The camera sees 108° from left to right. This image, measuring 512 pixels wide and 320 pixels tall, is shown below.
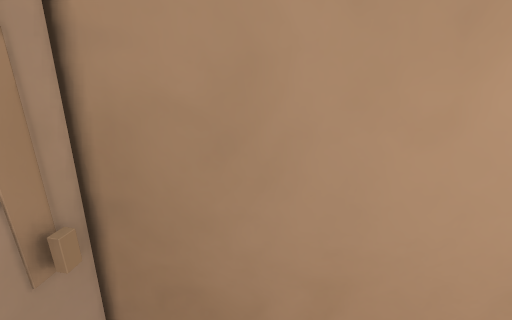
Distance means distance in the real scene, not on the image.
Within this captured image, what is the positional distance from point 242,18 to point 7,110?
413 millimetres

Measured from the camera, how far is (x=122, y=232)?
50.9cm

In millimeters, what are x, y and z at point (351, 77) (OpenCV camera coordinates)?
(179, -154, 351)

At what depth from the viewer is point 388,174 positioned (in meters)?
0.406

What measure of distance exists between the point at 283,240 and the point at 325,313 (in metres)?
0.292

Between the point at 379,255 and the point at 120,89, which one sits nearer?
the point at 120,89

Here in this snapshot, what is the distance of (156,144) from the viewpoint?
42.1 centimetres

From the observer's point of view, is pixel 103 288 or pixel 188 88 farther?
pixel 103 288

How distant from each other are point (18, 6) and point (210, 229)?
53.2cm

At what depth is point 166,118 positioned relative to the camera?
0.400 metres

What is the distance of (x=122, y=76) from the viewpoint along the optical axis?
379mm

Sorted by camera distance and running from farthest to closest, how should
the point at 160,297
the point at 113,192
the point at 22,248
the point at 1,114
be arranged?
the point at 160,297
the point at 113,192
the point at 22,248
the point at 1,114

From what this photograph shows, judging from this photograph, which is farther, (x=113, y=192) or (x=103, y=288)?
(x=103, y=288)

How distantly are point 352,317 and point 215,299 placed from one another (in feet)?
1.343

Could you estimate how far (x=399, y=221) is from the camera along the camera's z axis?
44.1cm

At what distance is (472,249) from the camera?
452mm

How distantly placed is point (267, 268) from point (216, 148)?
1.177 ft

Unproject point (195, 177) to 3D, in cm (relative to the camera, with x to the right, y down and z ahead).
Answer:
(-14.2, 4.1, 44.0)

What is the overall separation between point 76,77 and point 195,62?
25.4 centimetres

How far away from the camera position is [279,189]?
1.429 feet

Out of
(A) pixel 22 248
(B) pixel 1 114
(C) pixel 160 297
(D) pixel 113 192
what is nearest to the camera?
(B) pixel 1 114

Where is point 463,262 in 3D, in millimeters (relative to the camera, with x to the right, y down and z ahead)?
(514, 254, 465)

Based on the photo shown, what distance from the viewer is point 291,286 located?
0.530 m
